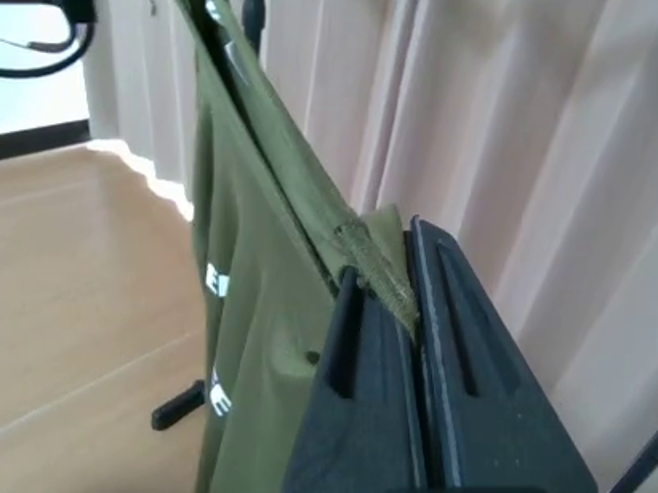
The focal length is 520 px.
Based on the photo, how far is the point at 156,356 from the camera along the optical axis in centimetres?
119.2

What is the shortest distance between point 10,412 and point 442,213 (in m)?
0.915

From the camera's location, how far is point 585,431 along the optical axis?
3.109 feet

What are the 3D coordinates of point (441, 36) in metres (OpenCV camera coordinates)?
(0.174, -0.323, 0.791)

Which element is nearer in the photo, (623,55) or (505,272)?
(623,55)

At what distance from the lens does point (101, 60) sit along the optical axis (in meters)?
1.505

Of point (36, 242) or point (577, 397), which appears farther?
point (36, 242)

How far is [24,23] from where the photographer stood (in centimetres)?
164.3

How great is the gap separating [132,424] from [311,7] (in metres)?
0.868

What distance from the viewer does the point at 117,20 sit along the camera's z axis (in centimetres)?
134.9

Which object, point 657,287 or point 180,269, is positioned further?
point 180,269

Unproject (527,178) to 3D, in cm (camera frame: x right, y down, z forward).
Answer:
(31.8, -10.8, 80.5)

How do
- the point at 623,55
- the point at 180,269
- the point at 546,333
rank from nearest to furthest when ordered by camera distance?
the point at 623,55 → the point at 546,333 → the point at 180,269

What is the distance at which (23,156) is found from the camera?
5.732 ft

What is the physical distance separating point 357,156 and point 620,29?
49.9 centimetres

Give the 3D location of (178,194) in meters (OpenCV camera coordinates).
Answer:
(-0.443, -0.154, 1.588)

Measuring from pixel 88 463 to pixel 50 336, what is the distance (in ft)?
1.144

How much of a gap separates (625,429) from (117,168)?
1.578 meters

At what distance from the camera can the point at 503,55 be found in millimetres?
750

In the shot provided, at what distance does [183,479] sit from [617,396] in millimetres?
804

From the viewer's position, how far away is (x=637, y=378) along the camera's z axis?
0.827 metres

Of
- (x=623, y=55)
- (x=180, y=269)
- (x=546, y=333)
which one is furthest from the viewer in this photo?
(x=180, y=269)

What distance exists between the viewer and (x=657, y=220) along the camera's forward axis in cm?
69.9
